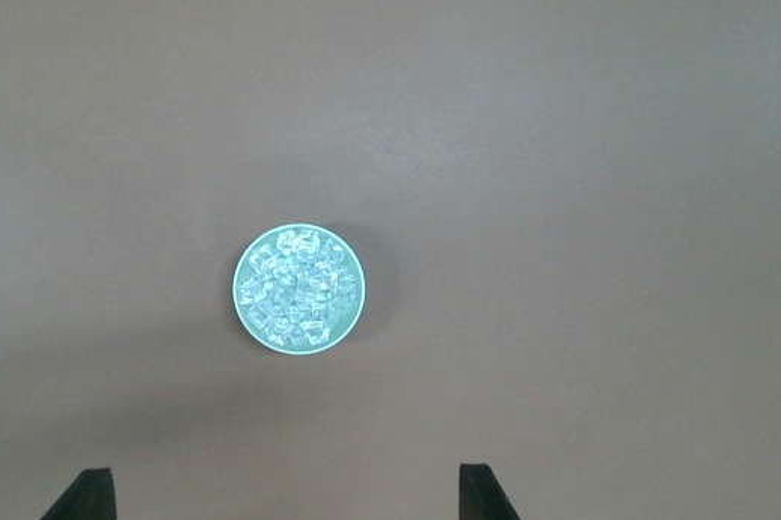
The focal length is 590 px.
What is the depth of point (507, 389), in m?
0.659
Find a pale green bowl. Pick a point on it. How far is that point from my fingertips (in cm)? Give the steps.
Where the fingertips would meet: pixel (287, 477), depth ≈ 16.4 cm
Pale green bowl: pixel (347, 321), depth ≈ 60.2 cm
Forward = object depth − fingertip depth = 60.2 − 16.4 = 43.8 cm
Right of the fingertips ≈ 3.3 cm
Down from the fingertips ≈ -0.1 cm
Total distance = √(forward² + right² + down²) = √(43.8² + 3.3² + (-0.1)²) = 43.9 cm
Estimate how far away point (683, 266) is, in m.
0.650
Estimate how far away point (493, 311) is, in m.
0.651
